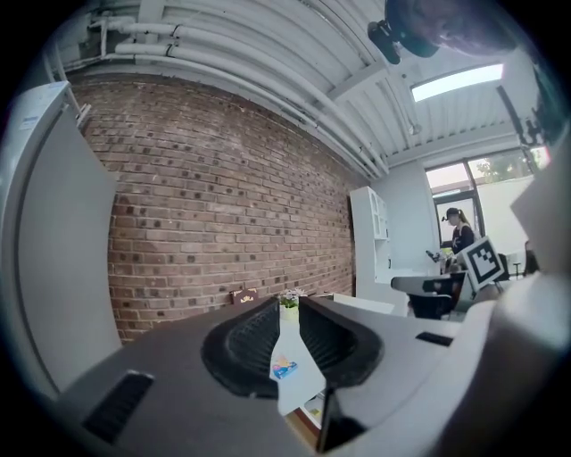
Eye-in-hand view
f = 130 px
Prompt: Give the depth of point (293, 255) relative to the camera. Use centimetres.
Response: 104.4 cm.

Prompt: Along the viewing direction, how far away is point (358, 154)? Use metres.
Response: 1.881 m.

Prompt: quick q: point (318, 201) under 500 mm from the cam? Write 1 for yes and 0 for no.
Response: 0

